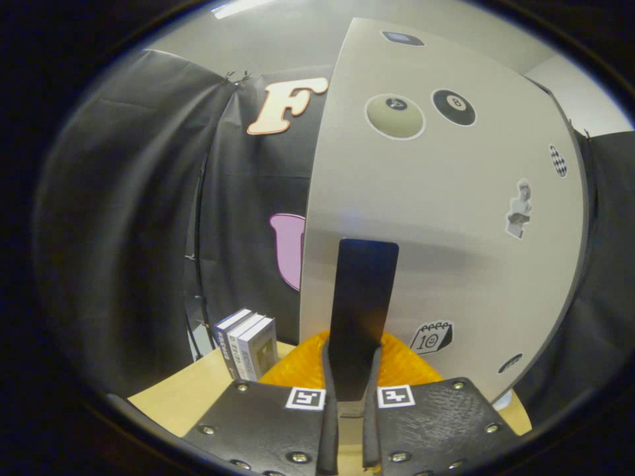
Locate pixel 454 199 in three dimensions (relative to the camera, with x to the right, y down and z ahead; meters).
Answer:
(0.094, -0.032, 0.128)

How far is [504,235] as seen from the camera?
0.415 feet

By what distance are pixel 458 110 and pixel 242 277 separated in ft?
2.362

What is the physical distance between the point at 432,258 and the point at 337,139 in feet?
0.370

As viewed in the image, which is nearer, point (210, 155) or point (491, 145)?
point (491, 145)

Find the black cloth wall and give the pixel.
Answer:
[124,218]

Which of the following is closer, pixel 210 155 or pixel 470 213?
pixel 470 213

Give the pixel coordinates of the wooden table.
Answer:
(190,396)

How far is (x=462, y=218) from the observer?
0.129m

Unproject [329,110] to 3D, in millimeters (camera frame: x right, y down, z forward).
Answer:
(4, -102, 127)

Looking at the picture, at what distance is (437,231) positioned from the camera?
13.1cm

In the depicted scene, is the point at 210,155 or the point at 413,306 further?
the point at 210,155

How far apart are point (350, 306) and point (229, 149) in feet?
2.429

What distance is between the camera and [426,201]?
130 mm

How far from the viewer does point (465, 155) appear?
124 mm

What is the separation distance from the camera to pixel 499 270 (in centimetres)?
13.0

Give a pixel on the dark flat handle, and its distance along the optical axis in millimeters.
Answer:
[362, 311], 113 millimeters

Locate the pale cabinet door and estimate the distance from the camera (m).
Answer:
[454,218], 0.129 m

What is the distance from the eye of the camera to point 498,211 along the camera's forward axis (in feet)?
0.410

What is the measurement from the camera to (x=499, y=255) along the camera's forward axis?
0.128 metres

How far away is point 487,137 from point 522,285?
0.159 m
